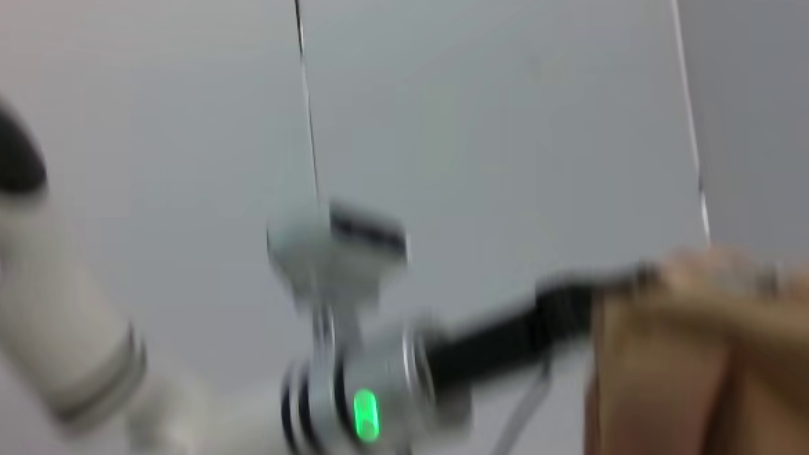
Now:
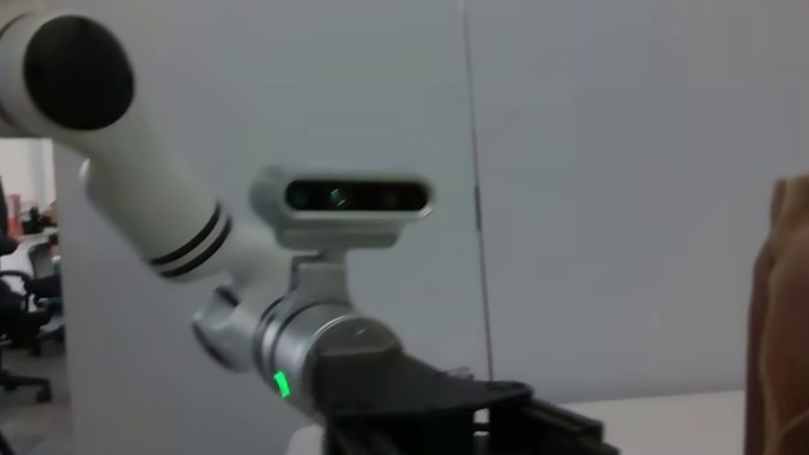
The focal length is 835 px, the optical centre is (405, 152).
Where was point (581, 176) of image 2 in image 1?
[430, 283]
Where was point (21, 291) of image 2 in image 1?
out of view
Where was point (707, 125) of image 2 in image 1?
[545, 228]
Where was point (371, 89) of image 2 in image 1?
[216, 205]
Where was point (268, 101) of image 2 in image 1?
[106, 223]
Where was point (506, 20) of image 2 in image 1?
[351, 132]
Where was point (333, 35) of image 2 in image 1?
[175, 152]
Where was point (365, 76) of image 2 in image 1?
[210, 193]
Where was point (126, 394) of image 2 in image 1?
out of view
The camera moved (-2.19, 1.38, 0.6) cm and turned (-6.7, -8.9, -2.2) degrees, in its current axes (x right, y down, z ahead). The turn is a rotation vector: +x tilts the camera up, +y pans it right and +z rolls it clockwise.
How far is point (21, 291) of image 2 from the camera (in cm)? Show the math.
In image 1: out of view, so can't triangulate
Estimated depth ≈ 305.2 cm
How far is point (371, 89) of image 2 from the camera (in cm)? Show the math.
In image 1: (216, 205)
Lens distortion: small
With the camera's turn undone = (216, 205) rotated by (6.7, 8.9, 2.2) degrees = (349, 102)
Disparity in x = 349 − 371 = -22 px
Pixels from centre = 349 − 405 = -56 px
Depth = (focal length × move right − pixels from centre × move ahead) / disparity = (835 × (-2.19) − (-56) × 0.6) / (-22) = (-1828.65 − (-33.6)) / (-22) = -1795.05 / (-22) = 81.6 cm
